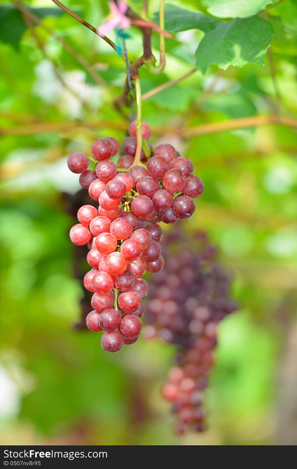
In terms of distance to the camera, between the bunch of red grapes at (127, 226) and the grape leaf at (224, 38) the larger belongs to the grape leaf.
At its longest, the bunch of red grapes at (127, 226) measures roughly 18.1 centimeters.
